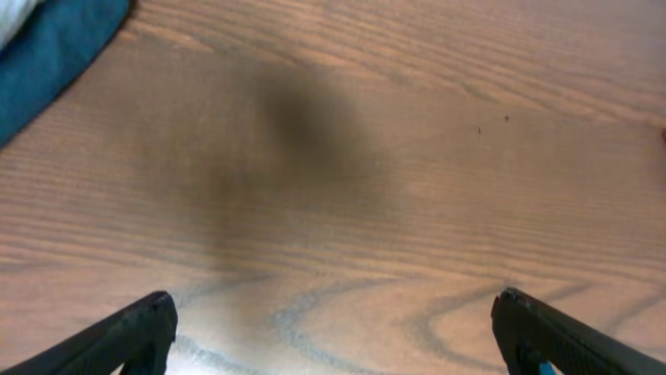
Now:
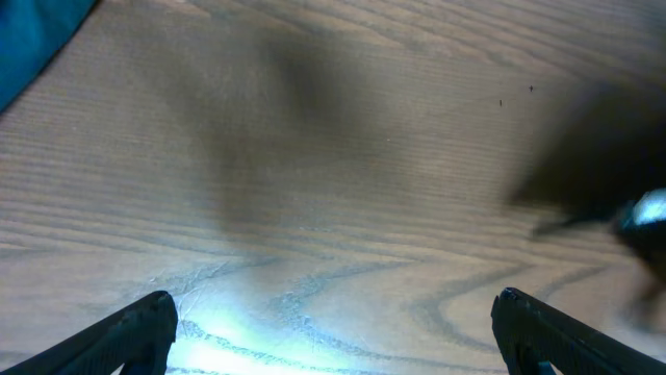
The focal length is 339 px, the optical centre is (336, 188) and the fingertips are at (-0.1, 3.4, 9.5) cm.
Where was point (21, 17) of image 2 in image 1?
[44, 49]
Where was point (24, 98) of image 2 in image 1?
[38, 120]
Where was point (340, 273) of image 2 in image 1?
[332, 289]
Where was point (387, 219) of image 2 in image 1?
[377, 237]
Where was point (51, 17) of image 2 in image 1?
[71, 49]
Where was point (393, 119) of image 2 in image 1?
[381, 144]
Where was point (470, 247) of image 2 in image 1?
[457, 264]
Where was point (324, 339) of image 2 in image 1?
[316, 355]
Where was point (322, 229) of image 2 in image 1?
[314, 246]
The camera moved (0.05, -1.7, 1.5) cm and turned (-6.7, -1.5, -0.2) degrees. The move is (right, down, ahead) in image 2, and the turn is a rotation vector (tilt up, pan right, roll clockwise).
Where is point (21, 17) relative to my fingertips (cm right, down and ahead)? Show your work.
Same point in image 1: (44, 49)
Lens distortion: small, but there's too little parallax to triangulate reliably
Estimated depth: about 21.0 cm
Right of the camera: about -19.7 cm
Down from the camera: about -10.7 cm
From the fingertips = (right, down, depth) - fingertips = (-19.7, -10.7, 21.0) - (-0.1, 3.4, 9.5) = (-19.6, -14.1, 11.5) cm
Between the fingers? no
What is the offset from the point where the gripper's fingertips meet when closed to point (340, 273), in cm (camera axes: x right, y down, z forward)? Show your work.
Same point in image 1: (332, 289)
Lens distortion: small
Without the rotation = (332, 289) rotated by (6.7, 1.5, 0.2) degrees = (341, 247)
Shift in y = 247 - 273 = -26 px
Pixels from centre = 247 - 188 = 59 px
Depth = (focal length * move down - pixels from centre * move ahead) / shift = (339 * (-1.7) - 59 * 1.5) / (-26) = (-576.3 - 88.5) / (-26) = -664.8 / (-26) = 25.6 cm
Right of the camera = (x - centre x) * depth / focal length = (340 - 336) * 25.6 / 339 = 0.3 cm
Down from the camera = (y - centre y) * depth / focal length = (273 - 188) * 25.6 / 339 = 6.4 cm
From the fingertips = (right, down, depth) - fingertips = (0.3, 6.4, 25.6) - (-0.1, 3.4, 9.5) = (0.4, 3.0, 16.1) cm
Between the fingers? no
